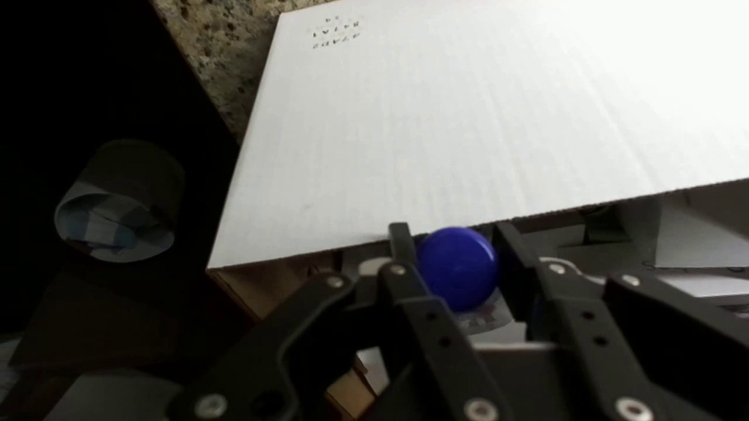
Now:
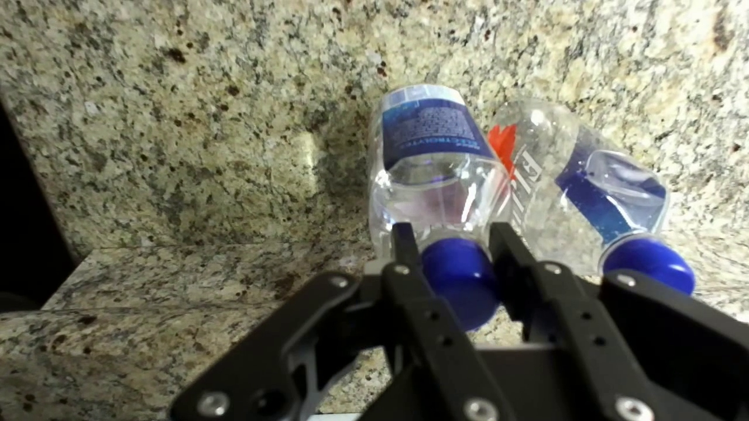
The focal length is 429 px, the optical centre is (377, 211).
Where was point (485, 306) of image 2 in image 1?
moved
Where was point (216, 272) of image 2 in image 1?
out of view
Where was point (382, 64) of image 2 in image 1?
out of view
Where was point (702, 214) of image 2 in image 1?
out of view
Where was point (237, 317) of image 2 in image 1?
out of view
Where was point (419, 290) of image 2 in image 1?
on the gripper
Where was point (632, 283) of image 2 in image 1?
on the gripper
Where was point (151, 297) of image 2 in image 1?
out of view
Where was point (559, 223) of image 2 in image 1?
out of view
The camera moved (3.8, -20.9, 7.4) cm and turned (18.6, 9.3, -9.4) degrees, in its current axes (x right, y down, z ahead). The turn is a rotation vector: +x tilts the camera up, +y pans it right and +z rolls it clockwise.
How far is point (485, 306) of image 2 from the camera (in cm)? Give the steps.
In image 1: it moved, so can't triangulate
Estimated depth: about 15.0 cm
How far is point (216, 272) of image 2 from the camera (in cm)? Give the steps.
In image 1: out of view, so can't triangulate
Estimated depth: about 33.6 cm
